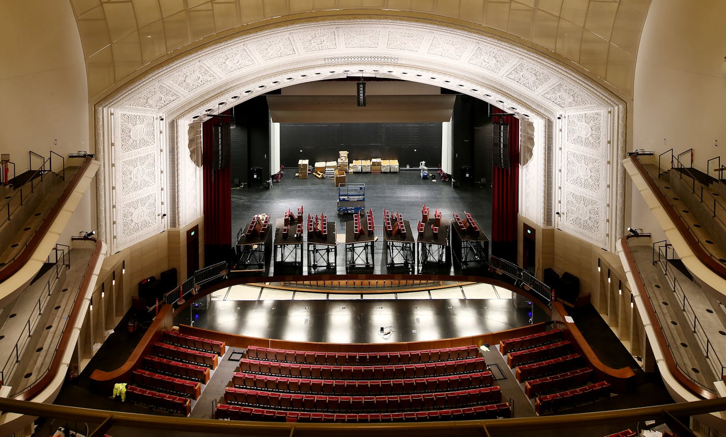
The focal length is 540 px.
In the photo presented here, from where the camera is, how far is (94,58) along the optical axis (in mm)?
14195

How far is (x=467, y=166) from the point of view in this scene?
29969mm

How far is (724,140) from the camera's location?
34.9 ft

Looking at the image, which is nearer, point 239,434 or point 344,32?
point 239,434

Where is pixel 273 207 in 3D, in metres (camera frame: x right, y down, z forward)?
(-4.17, -0.50, 25.16)

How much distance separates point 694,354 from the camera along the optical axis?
9391 millimetres

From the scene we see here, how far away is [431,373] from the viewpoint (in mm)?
15273

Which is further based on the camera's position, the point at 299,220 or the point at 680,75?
the point at 299,220

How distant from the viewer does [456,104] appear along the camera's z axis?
98.2 ft

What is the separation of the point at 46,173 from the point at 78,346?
462 cm

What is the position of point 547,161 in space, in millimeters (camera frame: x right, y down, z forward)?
(6138, -1896, 18047)

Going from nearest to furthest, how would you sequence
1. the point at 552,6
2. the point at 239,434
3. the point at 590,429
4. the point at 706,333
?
the point at 239,434, the point at 706,333, the point at 590,429, the point at 552,6

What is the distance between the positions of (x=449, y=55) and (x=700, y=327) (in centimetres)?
1021

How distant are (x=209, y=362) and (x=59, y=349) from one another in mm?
6133

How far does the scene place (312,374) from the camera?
15078mm

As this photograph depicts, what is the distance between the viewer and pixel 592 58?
14.4 metres

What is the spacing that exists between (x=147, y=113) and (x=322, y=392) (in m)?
9.91

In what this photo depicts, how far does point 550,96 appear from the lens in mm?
16578

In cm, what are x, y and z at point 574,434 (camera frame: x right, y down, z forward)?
(448, 457, 1152)

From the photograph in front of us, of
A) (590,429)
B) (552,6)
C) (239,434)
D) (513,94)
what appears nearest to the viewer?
(239,434)

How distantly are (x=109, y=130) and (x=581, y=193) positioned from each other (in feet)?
45.6

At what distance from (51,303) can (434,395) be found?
878cm

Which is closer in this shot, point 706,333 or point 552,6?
point 706,333
